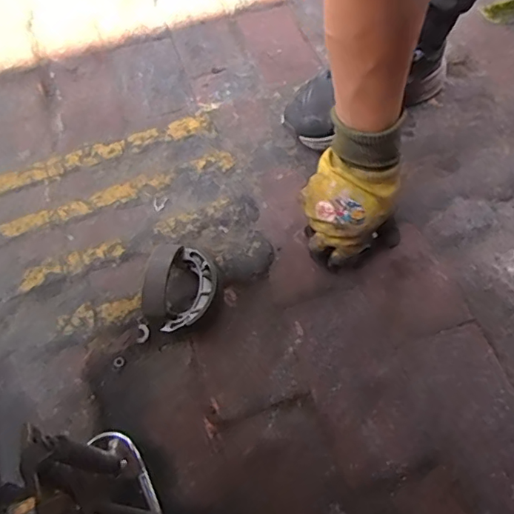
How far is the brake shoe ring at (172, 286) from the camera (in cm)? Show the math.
Opposite edges: (171, 243), (171, 333)
True span ≈ 9.8 cm
Apparent span = 333 − 243 = 90 px
Focal length ≈ 500 px
Distance from the camera = focal length × true span / apparent span = 500 × 9.8 / 90 = 54.4 cm
